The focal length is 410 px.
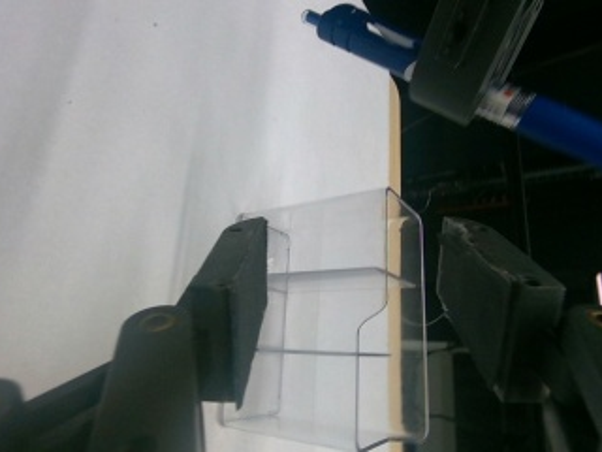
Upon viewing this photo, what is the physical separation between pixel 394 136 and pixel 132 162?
0.451 meters

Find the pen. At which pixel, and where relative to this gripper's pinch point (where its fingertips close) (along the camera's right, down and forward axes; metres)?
(576, 132), offset (0.070, -0.034, 0.007)

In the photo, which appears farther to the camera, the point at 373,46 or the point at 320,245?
the point at 320,245

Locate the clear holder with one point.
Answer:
(343, 319)

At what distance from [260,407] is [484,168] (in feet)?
5.315

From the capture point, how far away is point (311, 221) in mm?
230

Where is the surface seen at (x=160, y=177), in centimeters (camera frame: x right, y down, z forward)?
(-7.3, -2.5, 21.7)

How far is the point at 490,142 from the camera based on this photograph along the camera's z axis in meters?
1.567

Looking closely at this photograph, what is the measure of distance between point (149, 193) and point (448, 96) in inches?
6.03

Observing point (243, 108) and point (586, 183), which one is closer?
point (243, 108)

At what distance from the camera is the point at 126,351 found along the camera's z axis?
6.2cm

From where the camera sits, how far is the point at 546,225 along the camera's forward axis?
4.798 ft

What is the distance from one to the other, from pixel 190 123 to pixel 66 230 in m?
0.097

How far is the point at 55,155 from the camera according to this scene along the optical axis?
17.4 cm

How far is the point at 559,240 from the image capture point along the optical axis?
4.671ft

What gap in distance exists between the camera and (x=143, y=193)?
20.7 centimetres

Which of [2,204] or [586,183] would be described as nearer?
[2,204]

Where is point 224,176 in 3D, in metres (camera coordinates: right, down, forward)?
(-0.047, -0.031, 0.258)

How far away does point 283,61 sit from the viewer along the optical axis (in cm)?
33.5
